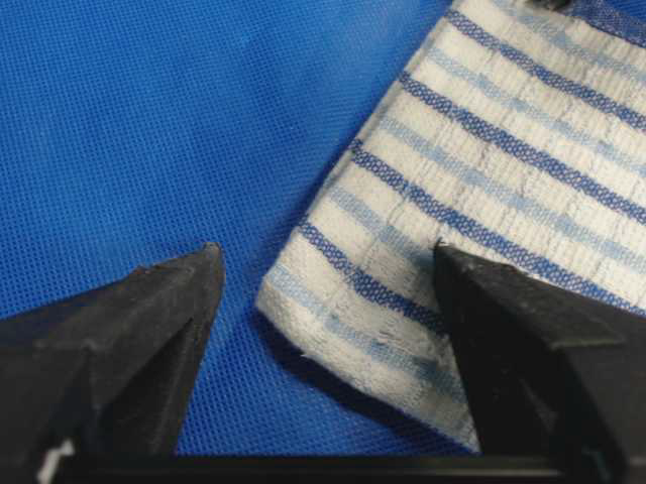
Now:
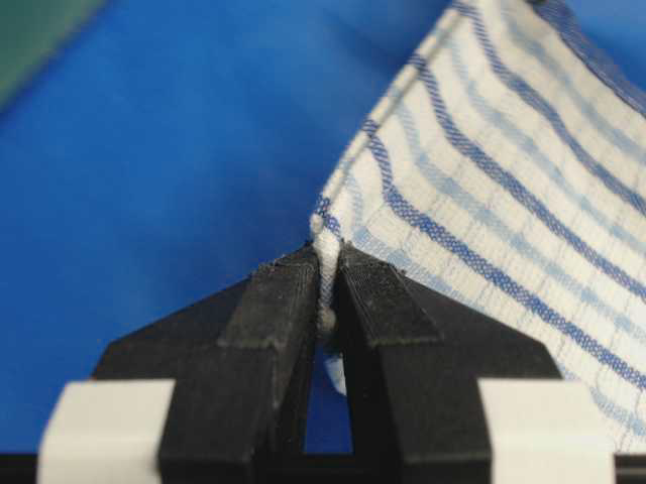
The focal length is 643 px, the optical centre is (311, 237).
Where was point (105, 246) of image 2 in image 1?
out of view
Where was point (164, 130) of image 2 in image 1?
out of view
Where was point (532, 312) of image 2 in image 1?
[470, 132]
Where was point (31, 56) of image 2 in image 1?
out of view
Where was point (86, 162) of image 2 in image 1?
out of view
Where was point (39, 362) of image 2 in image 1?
out of view
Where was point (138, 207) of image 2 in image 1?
[27, 40]
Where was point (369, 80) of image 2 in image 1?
out of view
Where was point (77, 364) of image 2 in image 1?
out of view
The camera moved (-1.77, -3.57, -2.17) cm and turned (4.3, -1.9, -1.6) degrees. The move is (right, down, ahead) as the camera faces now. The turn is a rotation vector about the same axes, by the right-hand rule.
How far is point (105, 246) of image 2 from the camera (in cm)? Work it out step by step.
Match in image 1: out of view, so can't triangulate
Depth by eye ≈ 21.1 cm
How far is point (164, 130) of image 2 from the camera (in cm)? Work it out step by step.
Match in image 1: out of view, so can't triangulate
Depth by eye ≈ 22.9 cm
